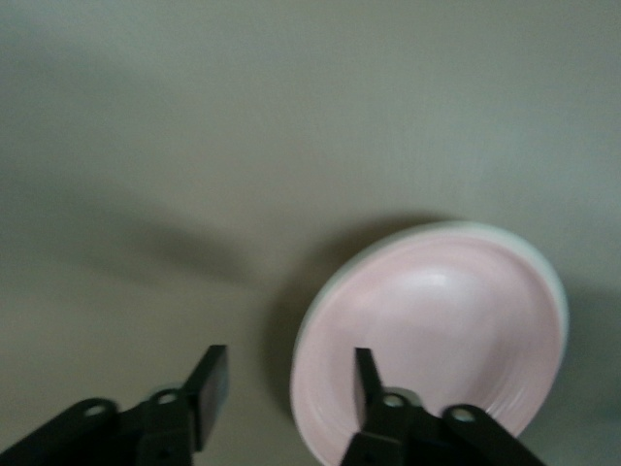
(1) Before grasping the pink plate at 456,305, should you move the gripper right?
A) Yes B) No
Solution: A) Yes
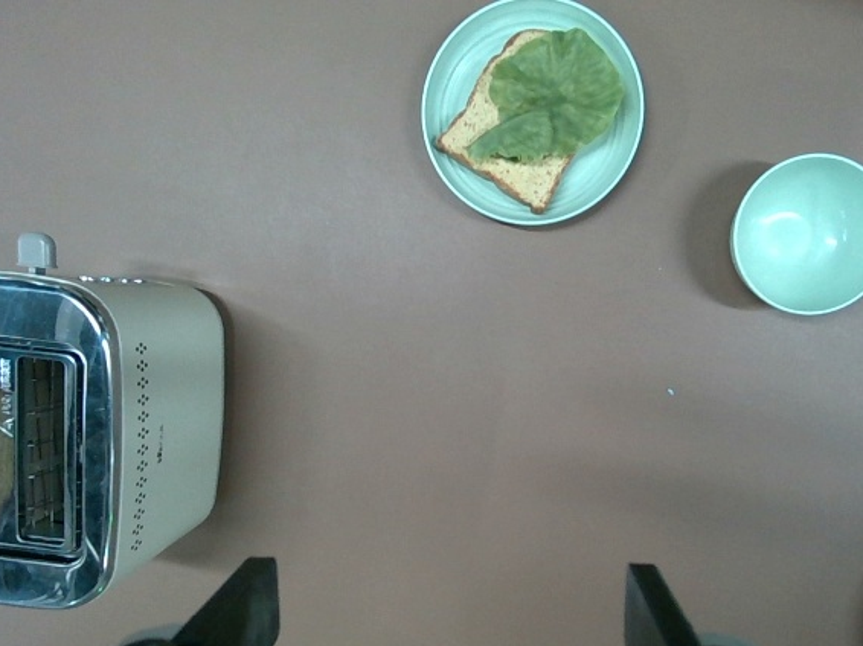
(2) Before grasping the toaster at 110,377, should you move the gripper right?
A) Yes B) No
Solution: B) No
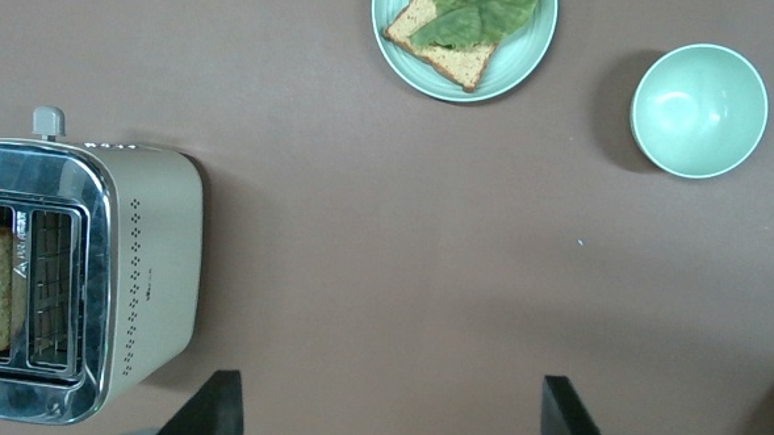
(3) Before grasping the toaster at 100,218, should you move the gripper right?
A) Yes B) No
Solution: B) No
